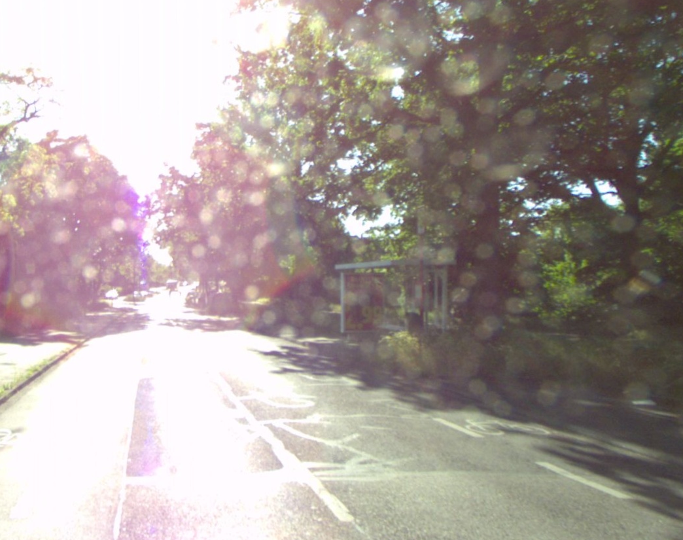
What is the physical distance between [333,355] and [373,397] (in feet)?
19.9

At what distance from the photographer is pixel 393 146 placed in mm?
26683

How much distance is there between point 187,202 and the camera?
43249 mm

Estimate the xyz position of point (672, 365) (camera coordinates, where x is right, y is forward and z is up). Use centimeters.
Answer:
(482, 1145, -153)

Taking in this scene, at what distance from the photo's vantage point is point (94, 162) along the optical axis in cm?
3821

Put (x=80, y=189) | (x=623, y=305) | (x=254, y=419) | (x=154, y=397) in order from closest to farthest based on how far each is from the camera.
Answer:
1. (x=254, y=419)
2. (x=154, y=397)
3. (x=623, y=305)
4. (x=80, y=189)

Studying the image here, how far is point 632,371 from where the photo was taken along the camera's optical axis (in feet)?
35.7

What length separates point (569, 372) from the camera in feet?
38.2

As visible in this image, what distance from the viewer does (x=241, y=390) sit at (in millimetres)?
10320

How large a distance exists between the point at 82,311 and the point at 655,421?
3721 centimetres

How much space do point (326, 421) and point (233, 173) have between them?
24.0 meters

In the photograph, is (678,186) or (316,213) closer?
(678,186)

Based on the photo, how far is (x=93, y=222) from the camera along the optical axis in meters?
37.7

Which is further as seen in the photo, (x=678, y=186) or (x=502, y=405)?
(x=678, y=186)

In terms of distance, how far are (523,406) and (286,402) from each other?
3461mm

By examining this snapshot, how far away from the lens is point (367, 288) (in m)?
19.5

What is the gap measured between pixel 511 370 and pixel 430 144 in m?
10.7

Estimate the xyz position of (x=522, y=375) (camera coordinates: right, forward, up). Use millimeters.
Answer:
(2811, 11597, -1808)

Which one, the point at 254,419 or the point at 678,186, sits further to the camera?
the point at 678,186

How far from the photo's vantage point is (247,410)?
28.5 ft

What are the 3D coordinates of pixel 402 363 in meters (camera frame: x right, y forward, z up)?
(1.03, 12.95, -1.89)

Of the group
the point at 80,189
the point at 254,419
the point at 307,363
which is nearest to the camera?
the point at 254,419

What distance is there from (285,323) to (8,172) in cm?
1339
